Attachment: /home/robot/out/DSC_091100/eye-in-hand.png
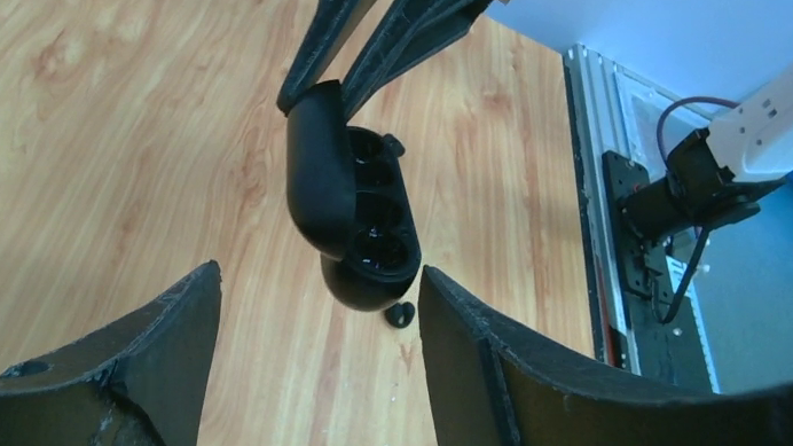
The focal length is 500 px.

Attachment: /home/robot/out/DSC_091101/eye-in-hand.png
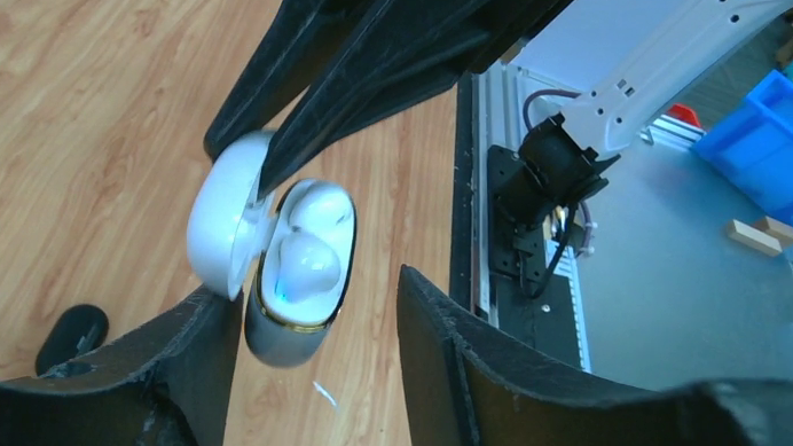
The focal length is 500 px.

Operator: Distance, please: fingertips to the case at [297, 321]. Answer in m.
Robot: Approximately 0.038 meters.
